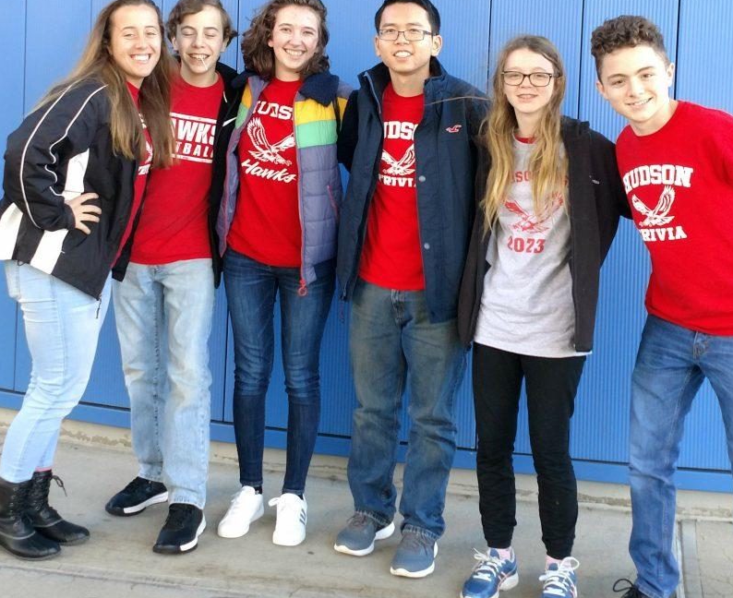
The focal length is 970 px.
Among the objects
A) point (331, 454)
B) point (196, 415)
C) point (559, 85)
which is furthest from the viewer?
point (331, 454)

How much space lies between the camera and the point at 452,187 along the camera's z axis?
301 centimetres

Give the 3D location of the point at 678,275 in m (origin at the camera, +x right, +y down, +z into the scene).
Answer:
(0.88, -0.07, 2.69)

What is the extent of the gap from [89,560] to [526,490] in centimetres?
172

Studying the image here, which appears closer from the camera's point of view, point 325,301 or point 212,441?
point 325,301

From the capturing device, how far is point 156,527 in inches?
139

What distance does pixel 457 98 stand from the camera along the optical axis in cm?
305

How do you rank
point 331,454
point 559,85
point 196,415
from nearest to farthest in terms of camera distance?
point 559,85 < point 196,415 < point 331,454

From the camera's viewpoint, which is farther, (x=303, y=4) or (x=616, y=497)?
(x=616, y=497)

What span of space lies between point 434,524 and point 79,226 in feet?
4.98

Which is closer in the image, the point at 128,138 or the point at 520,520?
the point at 128,138

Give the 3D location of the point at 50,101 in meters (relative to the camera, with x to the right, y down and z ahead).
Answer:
(-0.99, -0.62, 3.06)

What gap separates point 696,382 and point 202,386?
1.66 m

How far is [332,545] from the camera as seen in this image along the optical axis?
3418 mm

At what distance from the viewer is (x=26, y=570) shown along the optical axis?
10.3 ft

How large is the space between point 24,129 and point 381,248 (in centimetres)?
117

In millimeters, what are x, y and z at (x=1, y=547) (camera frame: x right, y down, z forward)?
(-1232, 840, 3295)

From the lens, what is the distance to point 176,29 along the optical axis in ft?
10.8

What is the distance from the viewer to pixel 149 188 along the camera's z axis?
3344 mm

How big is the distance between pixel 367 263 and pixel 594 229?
2.54ft

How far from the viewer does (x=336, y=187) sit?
10.9ft

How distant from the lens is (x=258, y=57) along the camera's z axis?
130 inches

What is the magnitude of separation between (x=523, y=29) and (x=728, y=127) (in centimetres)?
136
